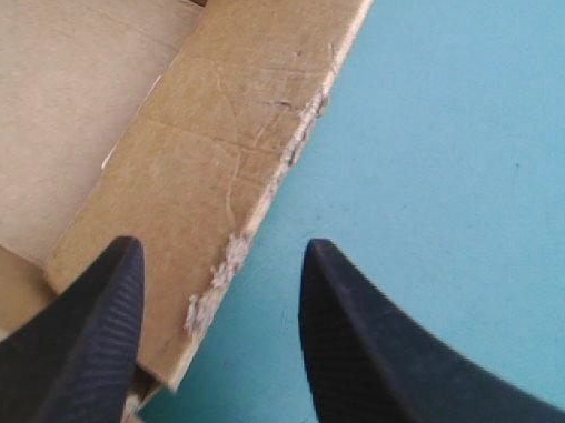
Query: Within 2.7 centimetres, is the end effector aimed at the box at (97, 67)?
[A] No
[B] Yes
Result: [A]
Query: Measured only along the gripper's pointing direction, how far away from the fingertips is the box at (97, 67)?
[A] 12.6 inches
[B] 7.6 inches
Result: [B]
